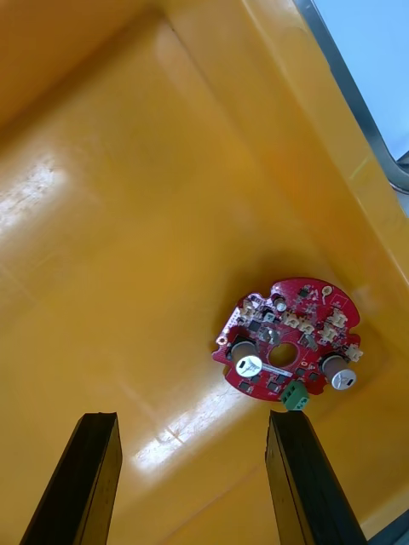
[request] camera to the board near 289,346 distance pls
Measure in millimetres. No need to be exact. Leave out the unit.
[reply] 214
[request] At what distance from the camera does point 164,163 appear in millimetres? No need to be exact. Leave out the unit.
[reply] 181
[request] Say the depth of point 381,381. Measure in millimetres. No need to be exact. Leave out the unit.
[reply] 229
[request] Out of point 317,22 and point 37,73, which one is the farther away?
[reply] point 317,22
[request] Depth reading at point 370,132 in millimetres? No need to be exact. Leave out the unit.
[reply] 193
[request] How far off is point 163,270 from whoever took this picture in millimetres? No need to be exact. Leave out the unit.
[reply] 194
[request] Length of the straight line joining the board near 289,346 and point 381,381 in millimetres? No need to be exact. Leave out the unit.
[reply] 76
